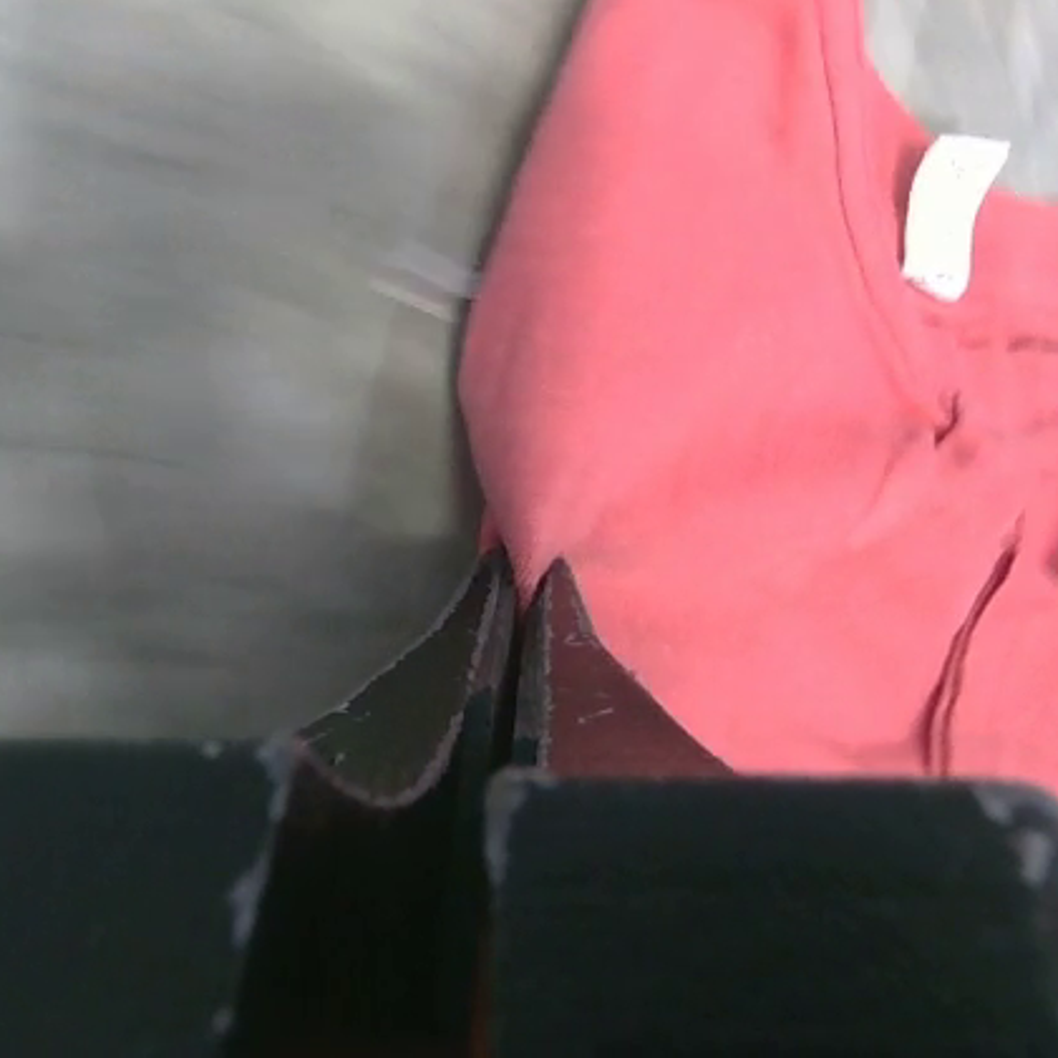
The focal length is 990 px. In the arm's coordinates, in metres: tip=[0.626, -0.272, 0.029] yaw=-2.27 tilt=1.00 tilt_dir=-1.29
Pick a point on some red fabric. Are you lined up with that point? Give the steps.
Red fabric: at (842, 502)
Going straight down, the gripper lands at: (515, 572)
Error right in the image ≈ 0.081 m
Error up in the image ≈ 0.004 m
Image right, in the arm's axes = (cos(yaw), sin(yaw)) = (cos(-2.27), sin(-2.27)) = (-0.644, -0.765)
Image up, in the arm's axes = (-sin(yaw), cos(yaw)) = (0.765, -0.644)
Move = error right * image right + error up * image up = 0.081 * (-0.644, -0.765) + 0.004 * (0.765, -0.644) = (-0.049, -0.065) m
Target = tip + move = (0.626, -0.272) + (-0.049, -0.065) = (0.577, -0.337) m
Distance to move = sqrt((-0.049)^2 + (-0.065)^2) = 0.081 m
Lined up (within 0.02 m)? 0.081 >= 0.02, so no
